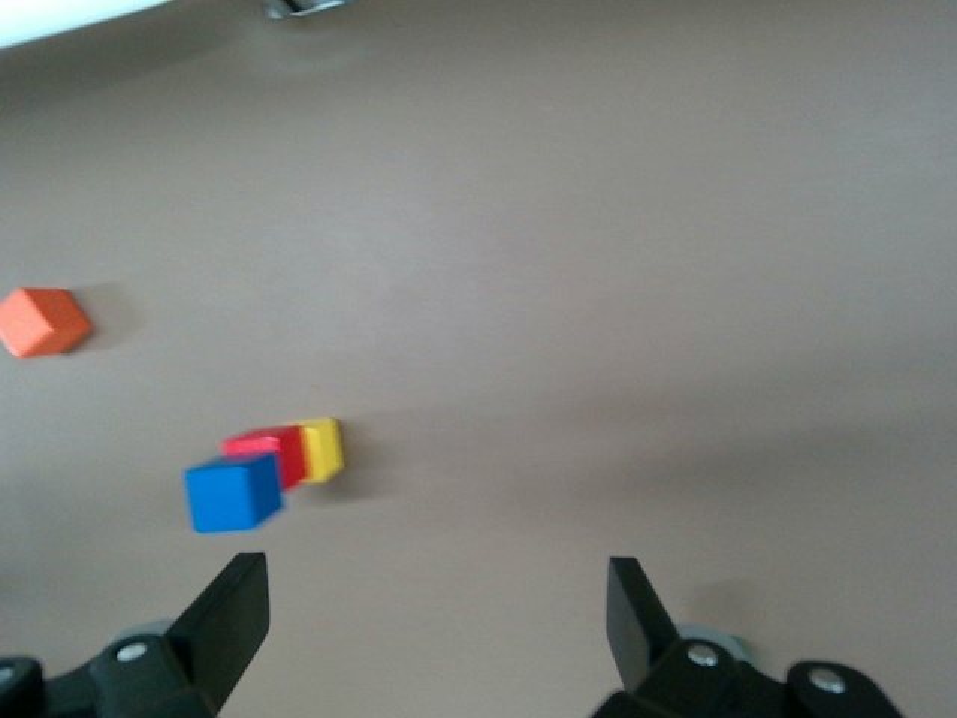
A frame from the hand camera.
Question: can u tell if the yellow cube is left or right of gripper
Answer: Left.

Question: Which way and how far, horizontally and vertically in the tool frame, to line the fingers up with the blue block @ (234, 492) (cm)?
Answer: Left 16.7 centimeters / down 6.5 centimeters.

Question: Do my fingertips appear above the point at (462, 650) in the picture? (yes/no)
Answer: Yes.

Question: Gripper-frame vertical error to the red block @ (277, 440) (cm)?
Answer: Down 4.0 centimeters.

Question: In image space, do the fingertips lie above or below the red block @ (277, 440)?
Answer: Below.

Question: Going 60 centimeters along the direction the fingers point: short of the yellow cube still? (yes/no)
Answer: No.

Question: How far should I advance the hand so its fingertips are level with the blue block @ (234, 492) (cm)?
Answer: Approx. 25.0 centimeters.

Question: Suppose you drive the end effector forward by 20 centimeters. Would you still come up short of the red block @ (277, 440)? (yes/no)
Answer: Yes.

